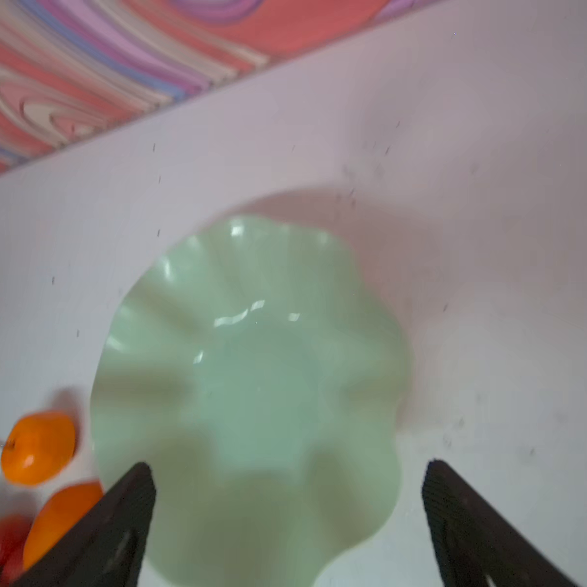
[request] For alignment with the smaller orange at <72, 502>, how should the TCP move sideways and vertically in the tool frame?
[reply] Translate 14.9 centimeters to the left and 14.3 centimeters down.
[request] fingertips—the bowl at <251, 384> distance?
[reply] roughly 17.9 centimeters
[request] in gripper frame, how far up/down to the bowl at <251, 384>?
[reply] The up/down offset of the bowl at <251, 384> from the tool axis, in gripper coordinates, is 9.7 centimeters down.
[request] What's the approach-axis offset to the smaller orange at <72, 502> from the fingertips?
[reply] Something like 8.6 centimeters.
